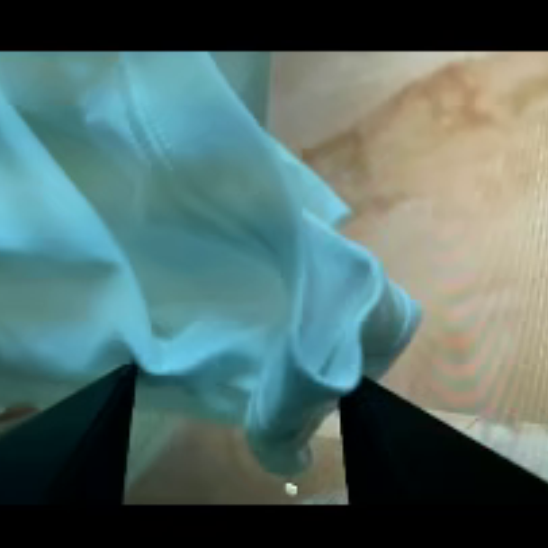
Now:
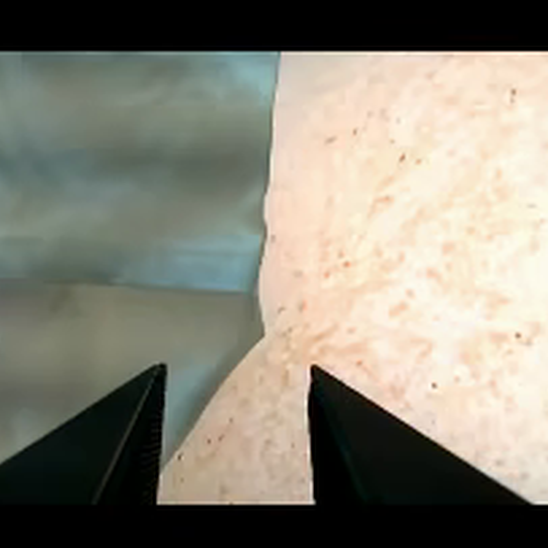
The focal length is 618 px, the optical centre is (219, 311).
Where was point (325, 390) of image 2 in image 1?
on the gripper
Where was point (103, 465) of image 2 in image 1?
on the gripper
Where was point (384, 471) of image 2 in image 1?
on the gripper
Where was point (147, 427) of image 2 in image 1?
on the gripper
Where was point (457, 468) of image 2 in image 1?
on the gripper
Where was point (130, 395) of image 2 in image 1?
on the gripper
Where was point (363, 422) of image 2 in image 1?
on the gripper
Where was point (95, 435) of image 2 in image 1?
on the gripper
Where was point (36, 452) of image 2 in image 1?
on the gripper
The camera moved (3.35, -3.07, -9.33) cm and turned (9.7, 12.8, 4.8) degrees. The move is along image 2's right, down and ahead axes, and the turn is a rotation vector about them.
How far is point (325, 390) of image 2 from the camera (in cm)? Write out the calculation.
Match in image 1: it moves with the camera, so can't triangulate
Estimated depth ≈ 14.7 cm
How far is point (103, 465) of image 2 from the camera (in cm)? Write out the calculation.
Match in image 1: it moves with the camera, so can't triangulate
Estimated depth ≈ 11.1 cm
